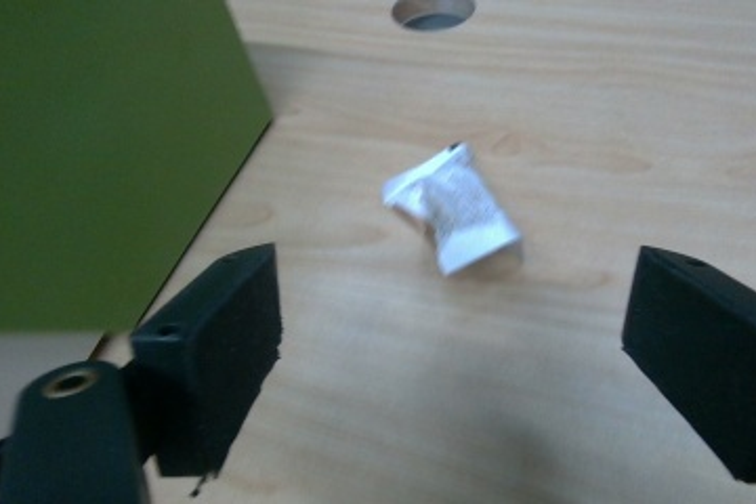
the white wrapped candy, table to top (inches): 0.9
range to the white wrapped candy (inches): 6.8
